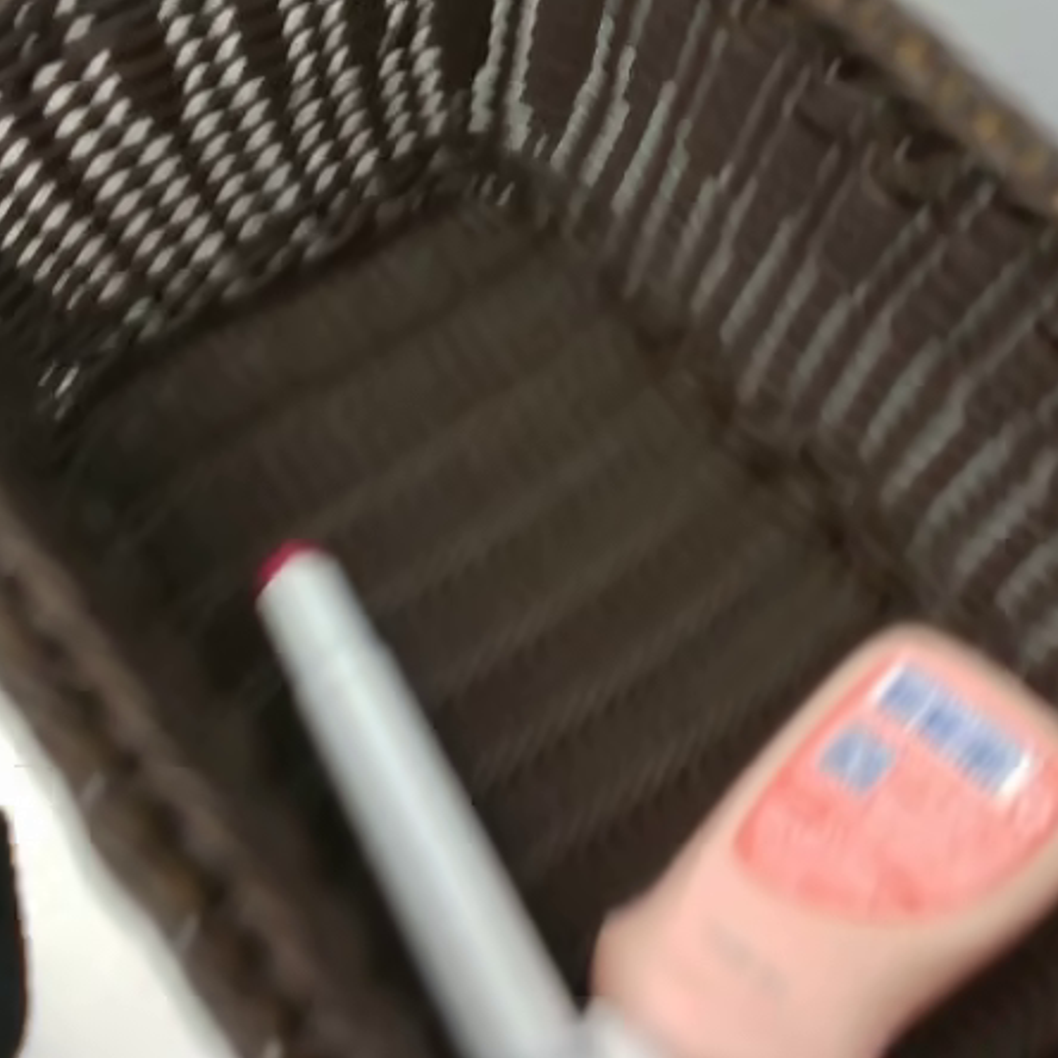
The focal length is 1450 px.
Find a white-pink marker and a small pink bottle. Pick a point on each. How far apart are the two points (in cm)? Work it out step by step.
White-pink marker: at (394, 787), depth ≈ 24.9 cm
Small pink bottle: at (882, 859), depth ≈ 25.1 cm
Offset in the image plane ≈ 8.5 cm
Depth offset = 25.1 - 24.9 = 0.2 cm
Straight-line distance = √(offset in the image plane² + depth offset²) = √(8.5² + 0.2²) = 8.5 cm
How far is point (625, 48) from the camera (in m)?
0.291
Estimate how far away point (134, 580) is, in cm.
27.7
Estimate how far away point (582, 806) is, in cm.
27.6
